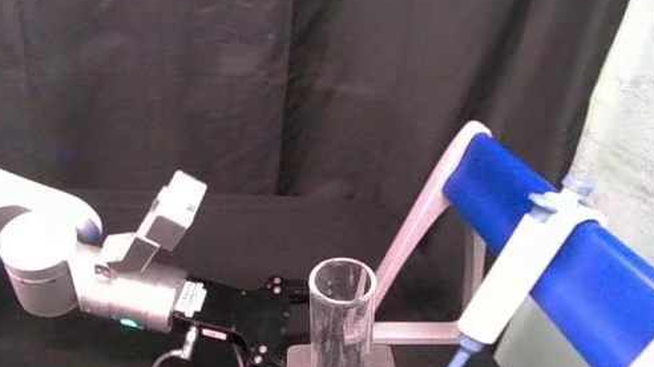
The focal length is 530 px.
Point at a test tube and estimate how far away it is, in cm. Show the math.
Position in the image: (343, 285)
Endpoints: (313, 363), (368, 363)
Span in pixels = 368 - 313 = 55 px
True span: about 1.7 cm
Distance from the camera = focal length * true span / span in pixels = 530 * 1.7 / 55 = 16.4 cm
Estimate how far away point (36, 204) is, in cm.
45.8
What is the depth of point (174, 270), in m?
0.456
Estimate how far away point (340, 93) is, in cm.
84.4
